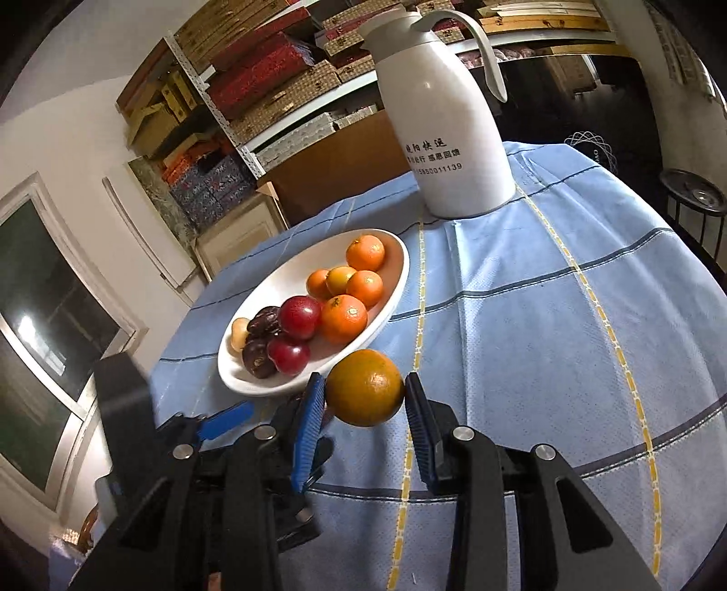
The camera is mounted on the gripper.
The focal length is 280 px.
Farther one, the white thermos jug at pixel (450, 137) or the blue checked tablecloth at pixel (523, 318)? white thermos jug
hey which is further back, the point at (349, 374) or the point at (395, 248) point at (395, 248)
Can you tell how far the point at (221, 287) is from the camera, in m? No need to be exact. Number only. 0.63
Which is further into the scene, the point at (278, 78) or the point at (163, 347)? point at (163, 347)
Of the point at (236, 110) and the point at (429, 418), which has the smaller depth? point at (429, 418)
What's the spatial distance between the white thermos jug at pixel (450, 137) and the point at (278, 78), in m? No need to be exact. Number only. 0.96
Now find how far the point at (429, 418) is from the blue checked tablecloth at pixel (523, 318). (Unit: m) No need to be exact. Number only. 0.16
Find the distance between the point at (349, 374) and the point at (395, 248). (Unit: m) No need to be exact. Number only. 0.22
